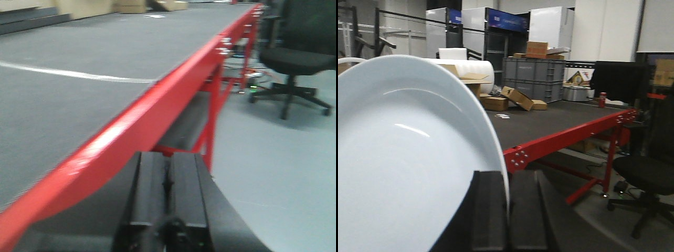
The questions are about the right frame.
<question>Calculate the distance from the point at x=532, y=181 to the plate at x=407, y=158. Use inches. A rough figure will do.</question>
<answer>Around 4 in.</answer>
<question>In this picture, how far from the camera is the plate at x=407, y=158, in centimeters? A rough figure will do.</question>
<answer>About 17 cm from the camera.</answer>
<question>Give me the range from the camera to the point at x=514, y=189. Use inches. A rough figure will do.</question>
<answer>It's 4 in away.</answer>
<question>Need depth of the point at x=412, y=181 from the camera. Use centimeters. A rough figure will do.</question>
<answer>17 cm, roughly.</answer>
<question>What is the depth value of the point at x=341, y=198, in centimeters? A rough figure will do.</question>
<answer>It's about 17 cm away.</answer>
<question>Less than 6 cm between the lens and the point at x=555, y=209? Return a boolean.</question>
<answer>False</answer>
